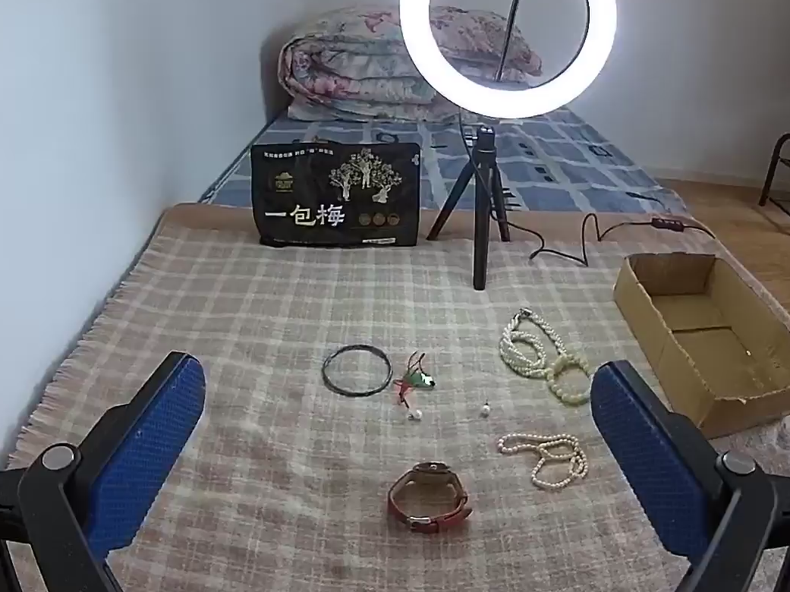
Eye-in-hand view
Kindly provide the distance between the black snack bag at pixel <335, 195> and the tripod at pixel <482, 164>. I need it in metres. 0.204m.
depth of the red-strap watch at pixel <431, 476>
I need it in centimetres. 33.2cm.
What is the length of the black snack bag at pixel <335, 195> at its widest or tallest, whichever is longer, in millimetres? 233mm.
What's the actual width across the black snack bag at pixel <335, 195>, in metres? 0.144m.
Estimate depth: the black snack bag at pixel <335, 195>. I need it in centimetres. 64.1cm.
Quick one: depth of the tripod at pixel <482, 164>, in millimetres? 592mm.
